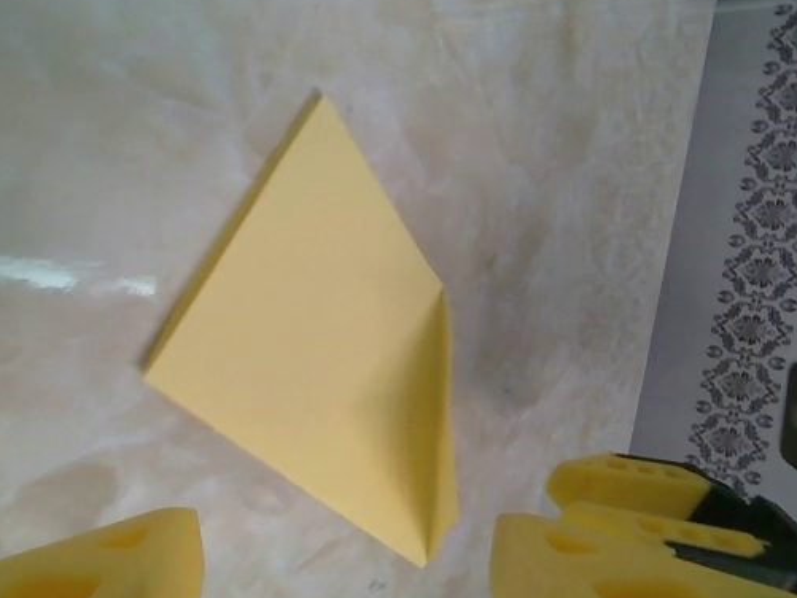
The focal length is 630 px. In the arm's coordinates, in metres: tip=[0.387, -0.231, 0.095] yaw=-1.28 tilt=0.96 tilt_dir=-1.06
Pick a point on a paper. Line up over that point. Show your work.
Paper: pixel (306, 342)
Going straight down, the gripper lands at: (60, 408)
Offset right in the image: about 0.082 m
Offset up in the image: about -0.005 m (measured parallel to the ground, though from here the point appears above the landing spot)
Image right, in the arm's axes = (cos(yaw), sin(yaw)) = (cos(-1.28), sin(-1.28)) = (0.287, -0.958)
Image up, in the arm's axes = (-sin(yaw), cos(yaw)) = (0.958, 0.287)
Move = offset right * image right + offset up * image up = 0.082 * (0.287, -0.958) + (-0.005) * (0.958, 0.287) = (0.019, -0.080) m
Target = tip + move = (0.387, -0.231) + (0.019, -0.080) = (0.406, -0.311) m
Distance to move = sqrt(0.019^2 + (-0.080)^2) = 0.082 m
Lined up to begin with (within 0.02 m)? 0.082 >= 0.02, so no
